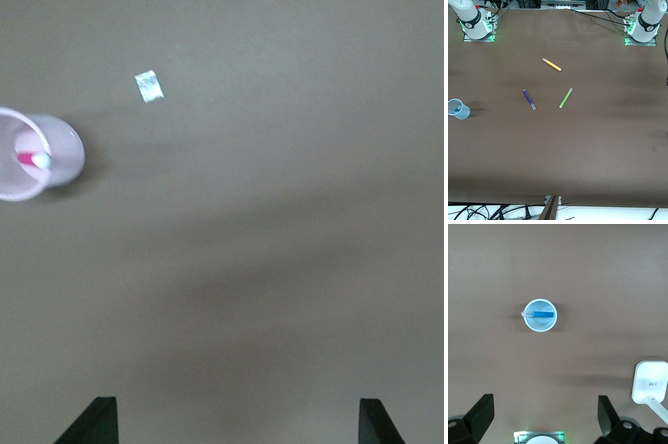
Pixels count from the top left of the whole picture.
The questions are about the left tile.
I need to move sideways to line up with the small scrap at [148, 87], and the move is 0.130 m left.
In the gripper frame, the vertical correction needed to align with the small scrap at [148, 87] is 0.227 m up.
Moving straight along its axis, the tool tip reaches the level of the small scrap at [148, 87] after 0.338 m.
